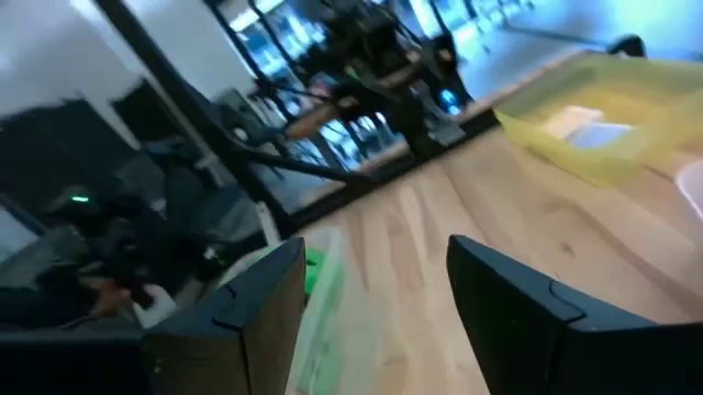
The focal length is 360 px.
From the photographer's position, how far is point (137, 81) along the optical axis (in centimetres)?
355.1

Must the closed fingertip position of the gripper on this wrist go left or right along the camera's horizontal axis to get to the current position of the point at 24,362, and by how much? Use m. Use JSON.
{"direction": "left", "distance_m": 0.042}

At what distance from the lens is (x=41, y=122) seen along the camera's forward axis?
8.939 feet

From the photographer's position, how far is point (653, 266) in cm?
34.3

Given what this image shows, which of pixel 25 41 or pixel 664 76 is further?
pixel 25 41

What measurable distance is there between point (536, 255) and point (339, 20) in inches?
15.77

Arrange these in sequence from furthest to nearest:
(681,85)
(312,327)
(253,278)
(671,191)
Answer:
(681,85) → (671,191) → (312,327) → (253,278)

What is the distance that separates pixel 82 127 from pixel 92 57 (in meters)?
0.841

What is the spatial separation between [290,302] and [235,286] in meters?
0.017

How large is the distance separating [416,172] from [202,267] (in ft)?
1.873

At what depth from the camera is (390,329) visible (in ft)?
1.498

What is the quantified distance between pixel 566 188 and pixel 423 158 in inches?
12.51

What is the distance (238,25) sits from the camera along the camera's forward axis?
326.0 cm

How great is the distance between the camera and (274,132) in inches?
78.76

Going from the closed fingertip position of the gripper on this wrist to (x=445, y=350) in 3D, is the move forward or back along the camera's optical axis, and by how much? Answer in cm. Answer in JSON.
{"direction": "forward", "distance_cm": 28.3}

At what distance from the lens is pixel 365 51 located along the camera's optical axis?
0.496 meters

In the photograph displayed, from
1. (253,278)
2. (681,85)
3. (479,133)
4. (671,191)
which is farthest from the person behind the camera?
(479,133)

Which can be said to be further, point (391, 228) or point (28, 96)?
point (28, 96)

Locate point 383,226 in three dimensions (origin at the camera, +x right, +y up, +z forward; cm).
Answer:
(6.3, -5.3, 65.6)

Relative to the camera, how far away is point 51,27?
3.209 m

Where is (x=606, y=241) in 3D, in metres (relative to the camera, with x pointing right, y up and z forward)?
(0.283, -0.049, 0.389)

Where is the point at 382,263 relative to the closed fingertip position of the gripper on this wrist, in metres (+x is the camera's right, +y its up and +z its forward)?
(0.043, -0.088, 0.461)

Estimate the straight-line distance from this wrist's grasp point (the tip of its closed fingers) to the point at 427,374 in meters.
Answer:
0.329

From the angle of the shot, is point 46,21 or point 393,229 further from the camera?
point 46,21

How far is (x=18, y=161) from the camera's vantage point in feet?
7.986

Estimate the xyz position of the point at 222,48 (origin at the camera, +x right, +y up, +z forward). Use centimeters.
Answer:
(-128.1, 150.0, 358.3)

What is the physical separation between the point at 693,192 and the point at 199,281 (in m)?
0.924
